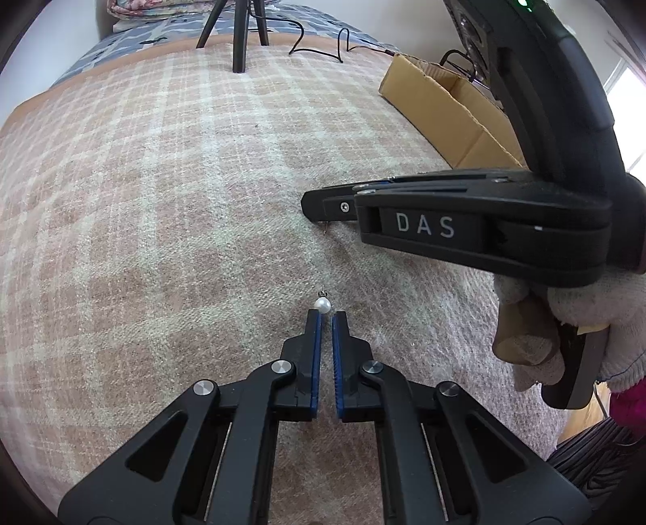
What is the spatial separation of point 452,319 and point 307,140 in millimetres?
171

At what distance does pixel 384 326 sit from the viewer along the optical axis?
13.1cm

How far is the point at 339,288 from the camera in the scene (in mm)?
133

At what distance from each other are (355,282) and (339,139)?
0.127 m

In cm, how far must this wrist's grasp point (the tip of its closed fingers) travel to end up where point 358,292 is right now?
2.5

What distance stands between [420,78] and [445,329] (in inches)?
9.69

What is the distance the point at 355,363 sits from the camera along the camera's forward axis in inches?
3.28

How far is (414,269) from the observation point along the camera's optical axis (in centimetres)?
15.3

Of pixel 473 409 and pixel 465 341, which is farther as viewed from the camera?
pixel 465 341

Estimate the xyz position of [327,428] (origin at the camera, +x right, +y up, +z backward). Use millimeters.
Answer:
(2, -83, -99)

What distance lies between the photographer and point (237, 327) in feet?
0.362

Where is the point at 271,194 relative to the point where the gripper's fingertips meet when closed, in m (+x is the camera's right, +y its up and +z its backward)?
(-0.033, 0.072, -0.019)

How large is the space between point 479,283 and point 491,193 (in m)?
0.147

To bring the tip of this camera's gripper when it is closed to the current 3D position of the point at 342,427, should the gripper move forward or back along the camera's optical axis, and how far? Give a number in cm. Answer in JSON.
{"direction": "back", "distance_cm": 3.0}

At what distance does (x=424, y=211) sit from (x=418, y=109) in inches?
9.46

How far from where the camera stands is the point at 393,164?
0.645ft

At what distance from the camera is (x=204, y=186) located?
14.0cm

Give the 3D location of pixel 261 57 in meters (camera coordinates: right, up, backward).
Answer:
(-0.088, 0.277, -0.261)

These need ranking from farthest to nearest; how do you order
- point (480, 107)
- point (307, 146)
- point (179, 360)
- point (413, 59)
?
point (480, 107), point (413, 59), point (307, 146), point (179, 360)

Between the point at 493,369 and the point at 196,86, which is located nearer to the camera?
the point at 493,369

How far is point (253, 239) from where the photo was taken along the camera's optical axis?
13.3 centimetres

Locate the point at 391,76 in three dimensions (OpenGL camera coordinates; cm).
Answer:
(8.2, 21.8, -23.9)

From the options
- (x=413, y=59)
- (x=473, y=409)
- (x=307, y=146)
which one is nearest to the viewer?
(x=473, y=409)

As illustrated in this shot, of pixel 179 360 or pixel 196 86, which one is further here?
pixel 196 86

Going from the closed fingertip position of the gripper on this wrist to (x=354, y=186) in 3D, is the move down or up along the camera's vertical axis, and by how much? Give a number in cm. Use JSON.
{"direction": "up", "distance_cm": 6.8}

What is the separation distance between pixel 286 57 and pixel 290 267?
0.332 m

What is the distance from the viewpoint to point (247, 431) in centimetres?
5.0
